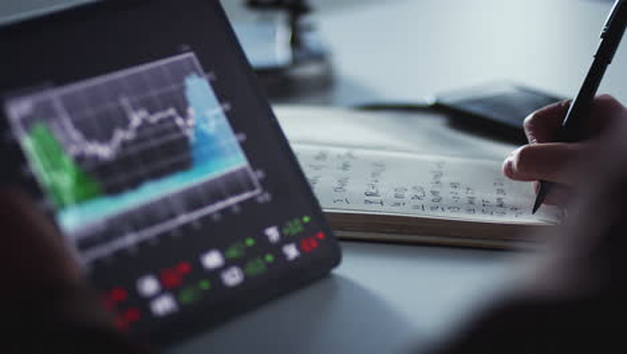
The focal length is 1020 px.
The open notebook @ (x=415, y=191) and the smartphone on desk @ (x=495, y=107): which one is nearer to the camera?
the open notebook
